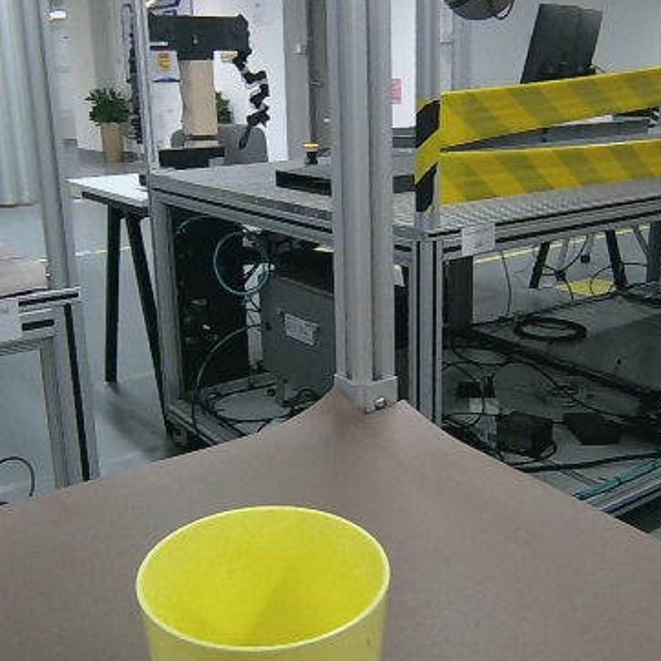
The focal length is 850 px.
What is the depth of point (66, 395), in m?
1.12
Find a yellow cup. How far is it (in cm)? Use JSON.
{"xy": [262, 601], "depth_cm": 30.1}
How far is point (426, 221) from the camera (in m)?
1.45
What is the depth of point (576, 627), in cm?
37.0
